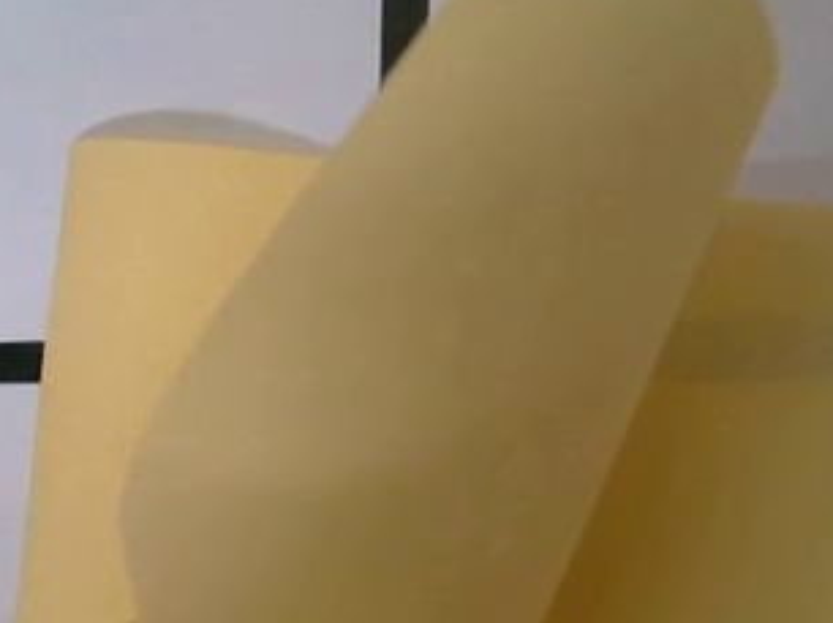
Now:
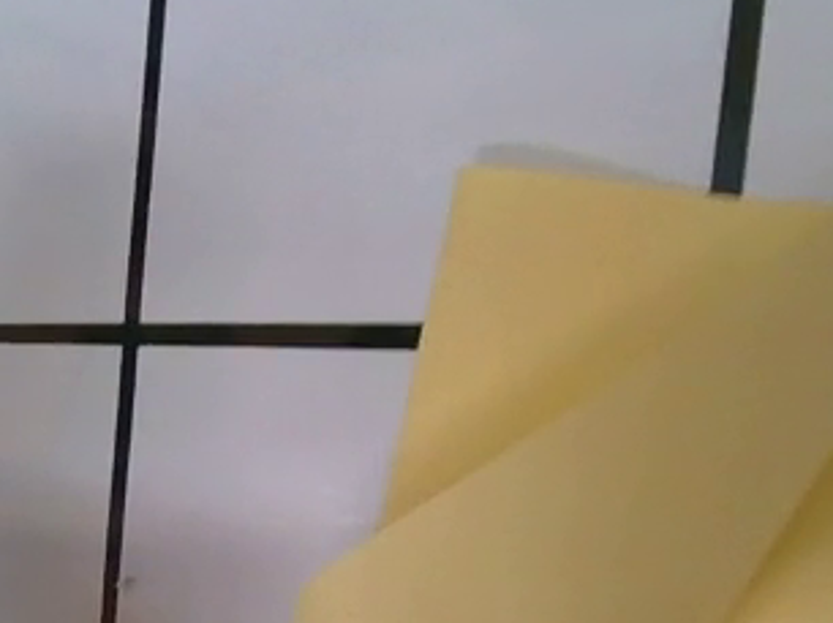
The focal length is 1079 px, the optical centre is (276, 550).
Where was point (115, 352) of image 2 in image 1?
out of view
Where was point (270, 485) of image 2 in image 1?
out of view
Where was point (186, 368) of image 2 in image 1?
out of view
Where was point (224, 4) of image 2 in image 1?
out of view
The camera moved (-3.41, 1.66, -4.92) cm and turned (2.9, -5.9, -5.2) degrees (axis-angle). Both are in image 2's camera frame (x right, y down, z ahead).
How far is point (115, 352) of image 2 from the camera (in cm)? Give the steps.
Match in image 1: out of view, so can't triangulate
Estimated depth ≈ 19.4 cm
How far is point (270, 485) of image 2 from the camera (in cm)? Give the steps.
Match in image 1: out of view, so can't triangulate
Estimated depth ≈ 17.4 cm
